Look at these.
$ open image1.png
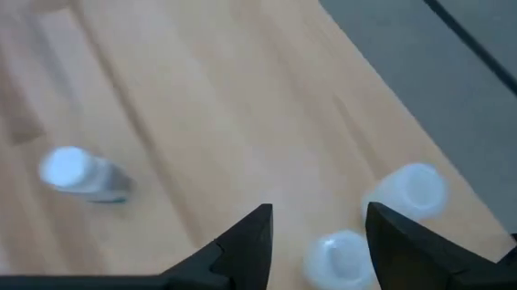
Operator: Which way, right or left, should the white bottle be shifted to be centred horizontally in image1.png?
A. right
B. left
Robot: B
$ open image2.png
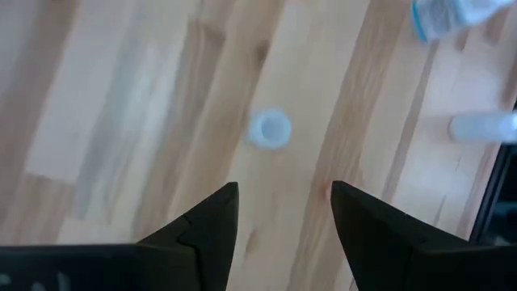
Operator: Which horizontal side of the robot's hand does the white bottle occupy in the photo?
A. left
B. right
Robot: B
